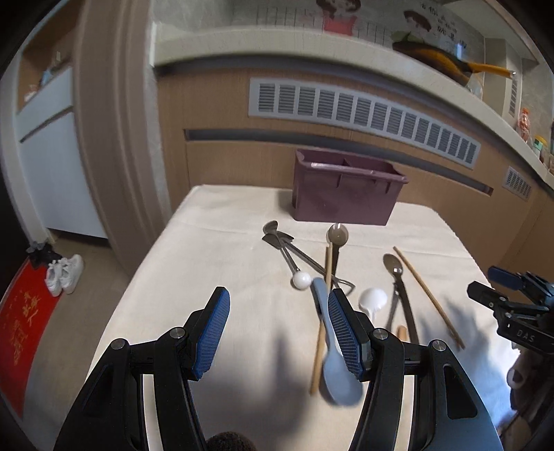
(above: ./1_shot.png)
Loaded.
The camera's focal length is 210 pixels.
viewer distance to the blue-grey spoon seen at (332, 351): 18 cm
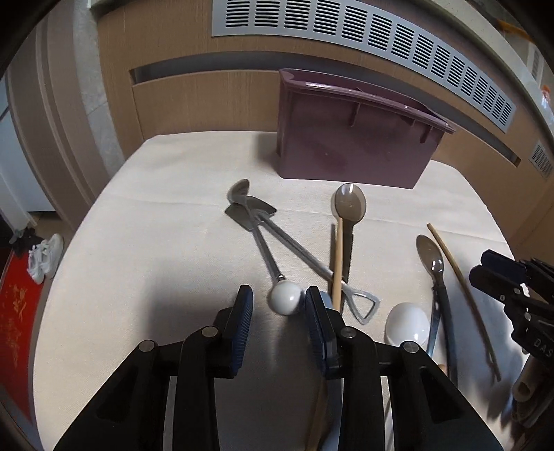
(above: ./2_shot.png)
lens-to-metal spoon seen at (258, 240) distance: 17 cm
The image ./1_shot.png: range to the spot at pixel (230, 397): 14 cm
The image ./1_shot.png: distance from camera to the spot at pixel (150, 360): 6 cm
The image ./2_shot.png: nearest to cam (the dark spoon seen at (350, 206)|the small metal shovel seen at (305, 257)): The small metal shovel
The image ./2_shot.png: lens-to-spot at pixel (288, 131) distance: 17 cm
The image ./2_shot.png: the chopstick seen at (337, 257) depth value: 16 cm
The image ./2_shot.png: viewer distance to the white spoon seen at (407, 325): 13 cm
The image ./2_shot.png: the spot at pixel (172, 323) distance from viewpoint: 12 cm
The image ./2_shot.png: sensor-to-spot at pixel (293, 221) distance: 18 cm
